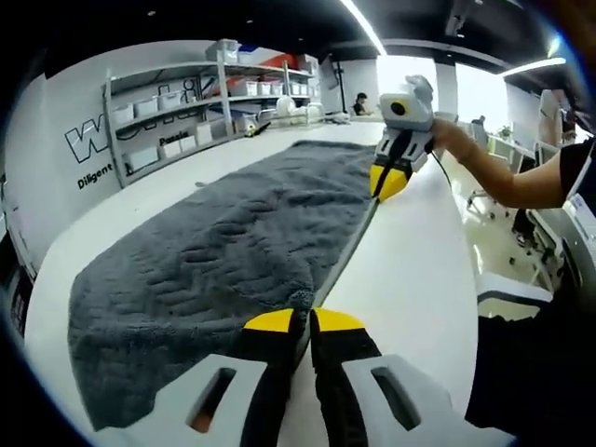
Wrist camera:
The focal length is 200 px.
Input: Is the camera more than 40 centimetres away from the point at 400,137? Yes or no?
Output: No.
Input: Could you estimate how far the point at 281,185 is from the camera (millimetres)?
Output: 306 millimetres.
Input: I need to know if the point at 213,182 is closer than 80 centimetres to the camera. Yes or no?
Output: Yes.
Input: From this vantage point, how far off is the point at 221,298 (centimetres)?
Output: 13.2 centimetres.
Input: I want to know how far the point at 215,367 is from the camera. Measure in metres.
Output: 0.056 metres.
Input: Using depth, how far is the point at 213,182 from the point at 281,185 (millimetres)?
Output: 172 millimetres.
